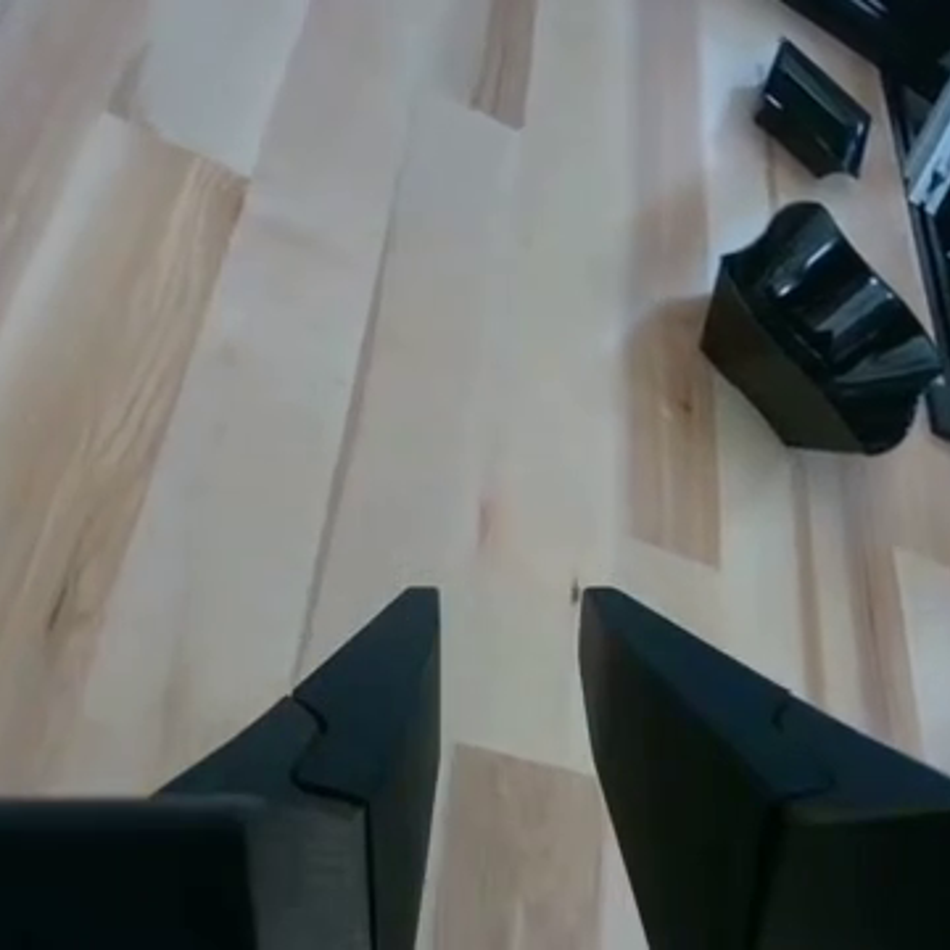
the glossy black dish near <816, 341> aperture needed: 87 mm
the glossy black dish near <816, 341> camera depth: 311 mm
